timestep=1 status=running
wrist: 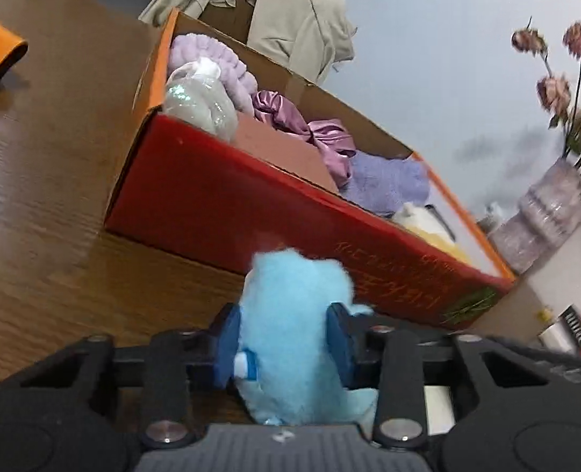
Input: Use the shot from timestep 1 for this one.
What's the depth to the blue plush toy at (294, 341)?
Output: ~14.6 cm
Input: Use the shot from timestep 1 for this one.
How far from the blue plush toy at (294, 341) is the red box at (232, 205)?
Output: ~7.5 cm
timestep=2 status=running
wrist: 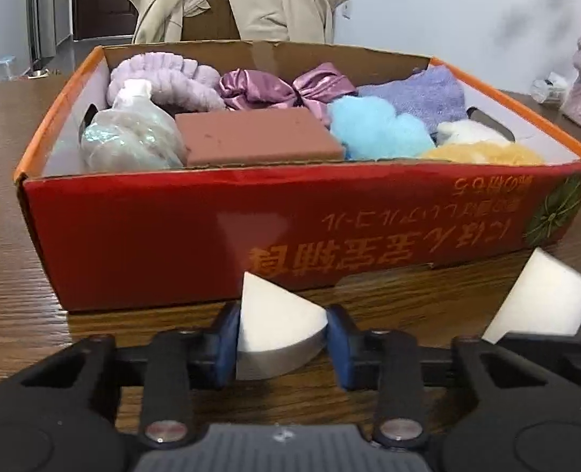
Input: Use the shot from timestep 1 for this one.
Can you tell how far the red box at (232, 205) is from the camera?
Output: ~18.9 cm
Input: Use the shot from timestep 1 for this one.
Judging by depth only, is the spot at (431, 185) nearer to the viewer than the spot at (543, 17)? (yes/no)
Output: Yes
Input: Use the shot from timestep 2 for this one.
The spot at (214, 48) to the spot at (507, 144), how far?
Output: ~24.7 cm
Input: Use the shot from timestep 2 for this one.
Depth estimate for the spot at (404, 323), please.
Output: ~18.5 cm
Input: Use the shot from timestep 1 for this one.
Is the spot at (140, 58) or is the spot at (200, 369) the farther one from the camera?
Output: The spot at (140, 58)
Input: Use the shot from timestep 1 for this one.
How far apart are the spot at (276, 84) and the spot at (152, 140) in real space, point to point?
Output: ~25.6 cm
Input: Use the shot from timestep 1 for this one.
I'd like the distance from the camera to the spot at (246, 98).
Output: ~33.7 cm
